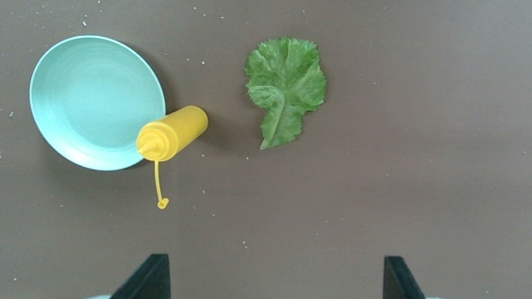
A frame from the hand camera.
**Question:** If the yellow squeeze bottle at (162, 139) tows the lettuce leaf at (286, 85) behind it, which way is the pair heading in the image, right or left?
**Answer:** left

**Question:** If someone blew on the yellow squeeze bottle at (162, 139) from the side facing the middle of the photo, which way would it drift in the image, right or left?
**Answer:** left

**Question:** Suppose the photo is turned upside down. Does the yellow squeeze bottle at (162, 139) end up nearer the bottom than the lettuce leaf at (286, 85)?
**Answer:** no

